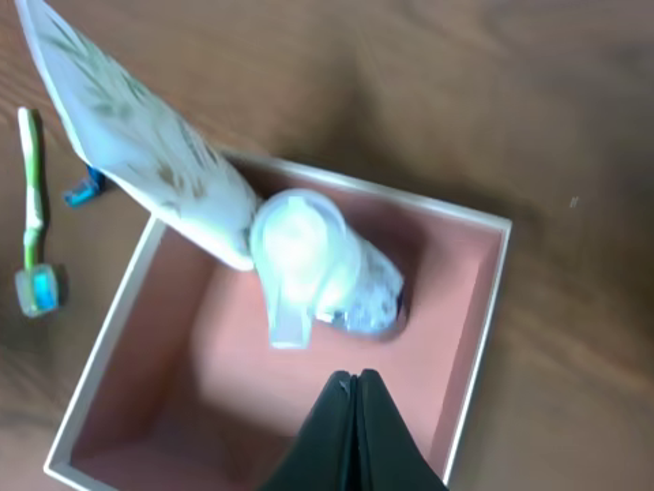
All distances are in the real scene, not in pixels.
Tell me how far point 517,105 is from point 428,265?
143mm

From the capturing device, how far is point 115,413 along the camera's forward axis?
0.270 meters

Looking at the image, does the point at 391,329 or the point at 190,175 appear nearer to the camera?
the point at 190,175

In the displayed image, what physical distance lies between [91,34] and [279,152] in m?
0.228

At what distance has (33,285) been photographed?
1.138 feet

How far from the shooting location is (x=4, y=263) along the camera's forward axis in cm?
37.2

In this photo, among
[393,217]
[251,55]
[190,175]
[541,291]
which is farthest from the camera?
[251,55]

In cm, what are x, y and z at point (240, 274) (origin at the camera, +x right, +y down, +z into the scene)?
(-6.3, 2.2, 33.3)

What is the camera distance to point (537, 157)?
0.316m

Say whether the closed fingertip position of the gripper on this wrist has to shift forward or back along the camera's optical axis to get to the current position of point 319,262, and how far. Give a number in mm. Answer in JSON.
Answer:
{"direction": "forward", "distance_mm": 86}

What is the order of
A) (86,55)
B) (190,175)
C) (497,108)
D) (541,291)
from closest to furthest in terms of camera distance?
1. (86,55)
2. (190,175)
3. (541,291)
4. (497,108)

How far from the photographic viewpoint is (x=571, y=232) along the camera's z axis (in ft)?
0.977

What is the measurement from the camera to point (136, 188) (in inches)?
6.46

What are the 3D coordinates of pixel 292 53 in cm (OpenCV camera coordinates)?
(-2.9, -16.2, 37.6)

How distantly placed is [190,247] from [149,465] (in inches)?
5.50

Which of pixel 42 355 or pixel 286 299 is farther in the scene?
pixel 42 355

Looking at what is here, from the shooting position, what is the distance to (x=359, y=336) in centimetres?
30.5

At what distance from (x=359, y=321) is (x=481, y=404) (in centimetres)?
12.3

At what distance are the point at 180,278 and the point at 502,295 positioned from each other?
217 mm

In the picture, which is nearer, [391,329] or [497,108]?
[391,329]

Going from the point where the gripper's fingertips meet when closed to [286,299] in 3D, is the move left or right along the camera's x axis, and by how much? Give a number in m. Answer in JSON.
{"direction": "left", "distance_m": 0.022}

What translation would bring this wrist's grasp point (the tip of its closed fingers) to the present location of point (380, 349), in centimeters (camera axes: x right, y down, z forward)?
(3.2, 3.6, 20.5)

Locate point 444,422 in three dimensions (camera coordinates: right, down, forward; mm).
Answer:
(67, 100, 247)

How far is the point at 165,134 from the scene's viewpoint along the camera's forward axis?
0.183 m

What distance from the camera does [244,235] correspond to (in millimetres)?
225

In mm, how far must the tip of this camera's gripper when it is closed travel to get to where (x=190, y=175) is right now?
128

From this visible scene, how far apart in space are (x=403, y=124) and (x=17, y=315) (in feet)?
1.109
